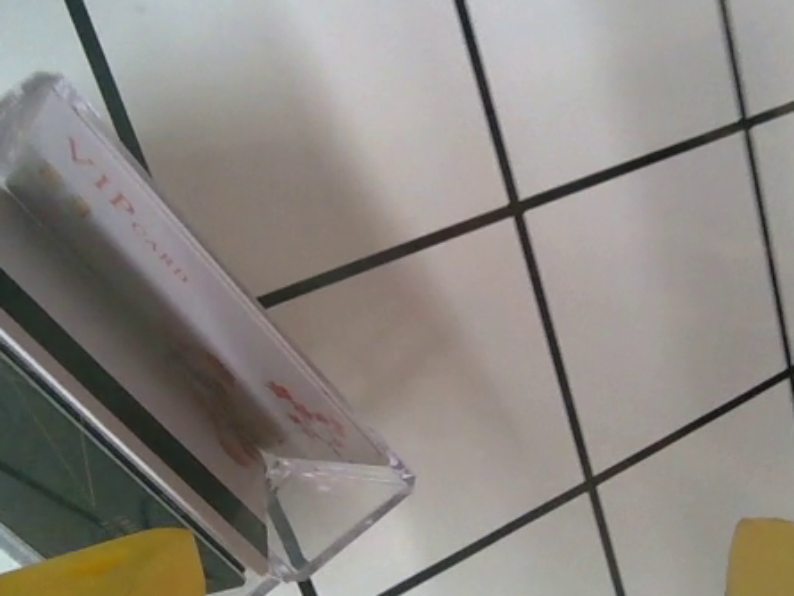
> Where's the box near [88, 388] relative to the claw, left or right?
Left
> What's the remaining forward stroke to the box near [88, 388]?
0.04 meters
